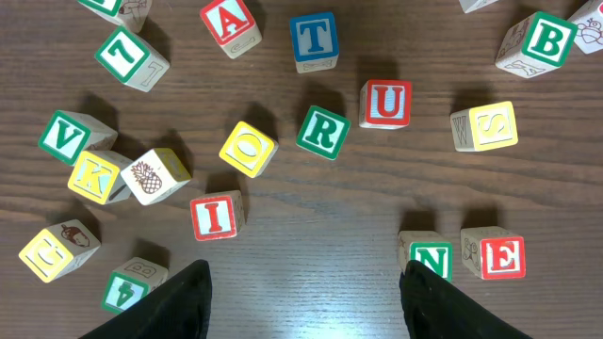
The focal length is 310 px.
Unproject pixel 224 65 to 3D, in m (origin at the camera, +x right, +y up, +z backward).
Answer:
(-0.062, 0.081, -0.237)

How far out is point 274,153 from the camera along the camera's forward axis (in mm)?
240

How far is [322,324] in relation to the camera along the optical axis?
24.8 cm

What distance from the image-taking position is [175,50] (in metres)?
0.238

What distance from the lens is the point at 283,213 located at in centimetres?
24.3

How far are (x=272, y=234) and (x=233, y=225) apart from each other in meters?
0.041

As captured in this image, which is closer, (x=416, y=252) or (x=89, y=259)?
(x=416, y=252)

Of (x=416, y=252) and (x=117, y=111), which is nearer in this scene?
(x=416, y=252)

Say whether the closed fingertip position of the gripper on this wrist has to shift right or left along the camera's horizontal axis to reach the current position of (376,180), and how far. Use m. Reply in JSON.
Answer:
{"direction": "right", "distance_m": 0.058}

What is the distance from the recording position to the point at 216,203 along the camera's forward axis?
21.3 cm

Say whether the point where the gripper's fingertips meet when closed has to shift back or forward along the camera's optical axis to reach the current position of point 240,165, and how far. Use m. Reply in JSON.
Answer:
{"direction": "forward", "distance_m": 0.116}

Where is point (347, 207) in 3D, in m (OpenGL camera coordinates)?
(0.034, -0.030, -0.242)

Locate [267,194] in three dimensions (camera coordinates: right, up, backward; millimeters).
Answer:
(-29, -19, -242)

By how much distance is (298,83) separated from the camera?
0.237 m

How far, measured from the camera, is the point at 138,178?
21.3 centimetres

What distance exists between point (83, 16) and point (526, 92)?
1.148 feet

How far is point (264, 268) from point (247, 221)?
0.041 metres

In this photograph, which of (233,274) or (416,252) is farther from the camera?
(233,274)

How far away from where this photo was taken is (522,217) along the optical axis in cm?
23.9

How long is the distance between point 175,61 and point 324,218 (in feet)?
0.557

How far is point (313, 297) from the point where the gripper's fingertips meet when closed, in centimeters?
16.6

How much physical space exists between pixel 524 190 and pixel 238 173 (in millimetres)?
224

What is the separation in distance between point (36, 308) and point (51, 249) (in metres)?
0.080

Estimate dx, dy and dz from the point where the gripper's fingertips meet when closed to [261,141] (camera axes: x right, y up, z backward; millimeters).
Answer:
(-28, 53, -115)

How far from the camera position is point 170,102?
0.240 m
